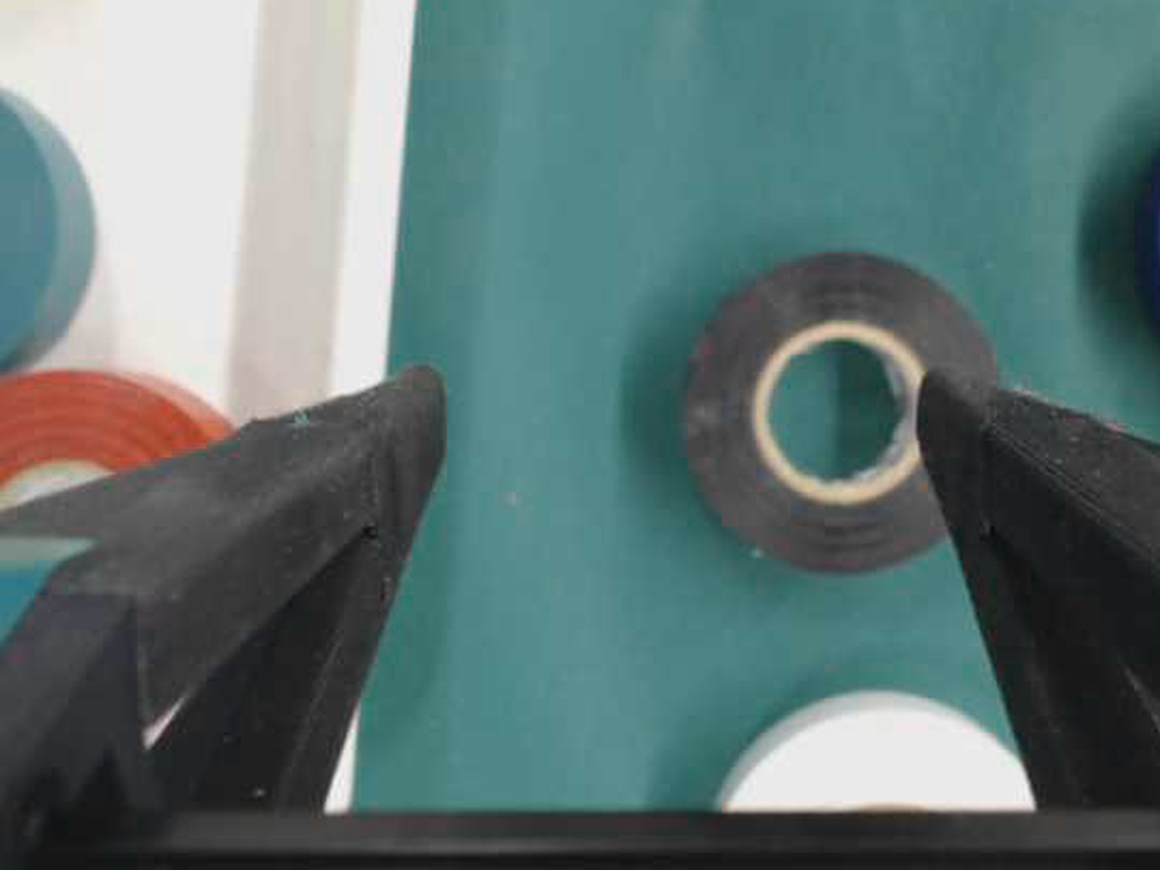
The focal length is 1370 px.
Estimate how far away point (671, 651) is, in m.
0.31
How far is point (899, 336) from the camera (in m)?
0.29
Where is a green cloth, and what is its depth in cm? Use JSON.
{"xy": [709, 63], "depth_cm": 31.1}
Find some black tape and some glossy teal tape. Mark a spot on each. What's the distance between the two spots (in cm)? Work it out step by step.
Black tape: at (871, 520), depth ≈ 29.0 cm
Glossy teal tape: at (46, 215), depth ≈ 28.5 cm
Gap in the image plane ≈ 18.4 cm
Depth gap = 29.0 − 28.5 = 0.5 cm
Distance = √(gap in the image plane² + depth gap²) = √(18.4² + 0.5²) = 18.4 cm
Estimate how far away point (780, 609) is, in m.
0.31
